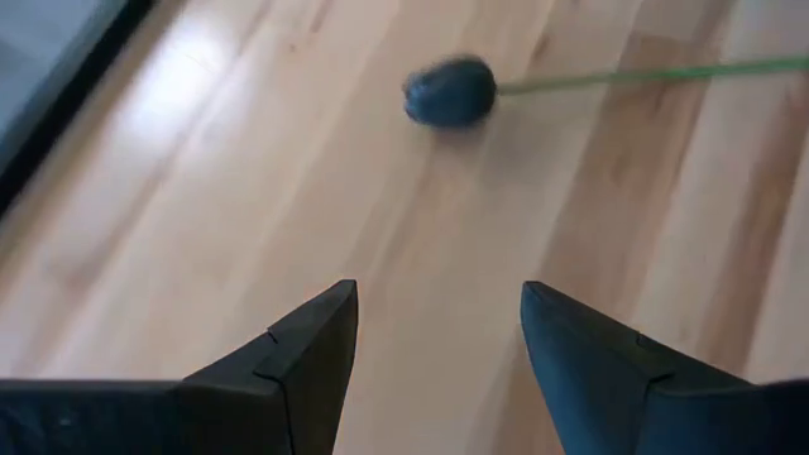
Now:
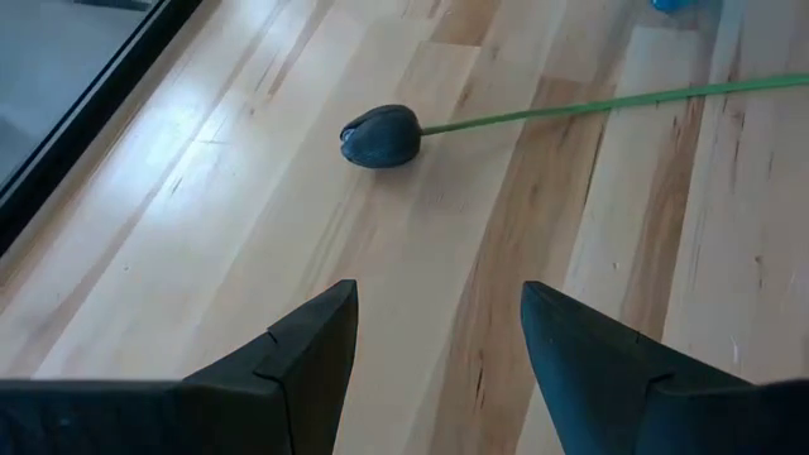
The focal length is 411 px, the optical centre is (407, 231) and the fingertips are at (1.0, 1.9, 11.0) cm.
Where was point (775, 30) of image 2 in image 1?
out of view
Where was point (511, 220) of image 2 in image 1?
[591, 196]
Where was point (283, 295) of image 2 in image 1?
[336, 262]
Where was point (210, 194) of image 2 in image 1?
[248, 143]
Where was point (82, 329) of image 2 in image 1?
[119, 283]
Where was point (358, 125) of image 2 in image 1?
[429, 81]
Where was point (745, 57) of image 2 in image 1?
out of view
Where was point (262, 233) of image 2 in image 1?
[309, 192]
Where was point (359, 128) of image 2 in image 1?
[430, 85]
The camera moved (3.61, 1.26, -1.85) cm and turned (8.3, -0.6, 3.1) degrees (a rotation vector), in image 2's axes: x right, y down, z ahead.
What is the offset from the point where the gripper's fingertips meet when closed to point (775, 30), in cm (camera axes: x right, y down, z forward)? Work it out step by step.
In image 1: out of view, so can't triangulate
Estimated depth ≈ 22.7 cm
Right of the camera ≈ 20.5 cm
Down from the camera ≈ -11.2 cm
From the fingertips = (right, down, depth) - fingertips = (20.5, -11.2, 22.7) - (1.0, 1.9, 11.0) = (19.5, -13.1, 11.7) cm
Between the fingers? no
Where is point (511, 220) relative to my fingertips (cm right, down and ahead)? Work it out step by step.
In image 1: (591, 196)
Lens distortion: small
With the camera's turn undone = (591, 196) rotated by (-8.3, 0.6, -3.1) degrees = (595, 246)
Parallax in x = 595 - 511 = 84 px
Pixels from centre = 595 - 407 = 188 px
Depth = (focal length * move right - pixels from centre * move ahead) / parallax = (411 * 3.61 - 188 * (-1.85)) / 84 = (1483.71 - (-347.8)) / 84 = 1831.51 / 84 = 21.8 cm
Right of the camera = (x - centre x) * depth / focal length = (511 - 407) * 21.8 / 411 = 5.5 cm
Down from the camera = (y - centre y) * depth / focal length = (220 - 231) * 21.8 / 411 = -0.6 cm
From the fingertips = (right, down, depth) - fingertips = (5.5, -0.6, 21.8) - (1.0, 1.9, 11.0) = (4.5, -2.5, 10.8) cm
Between the fingers? no
